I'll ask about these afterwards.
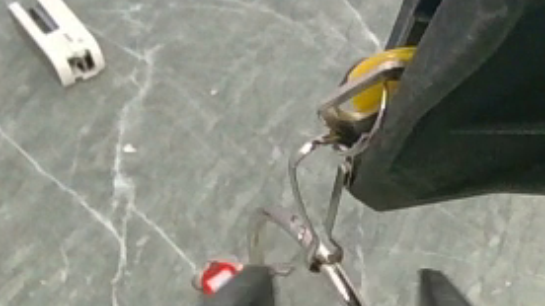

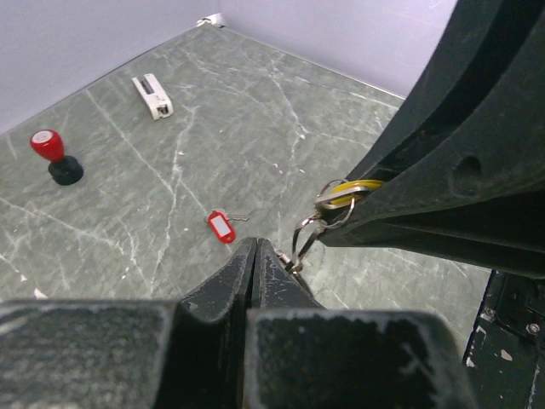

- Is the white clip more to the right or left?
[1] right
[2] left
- 2
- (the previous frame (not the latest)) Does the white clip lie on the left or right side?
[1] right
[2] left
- 2
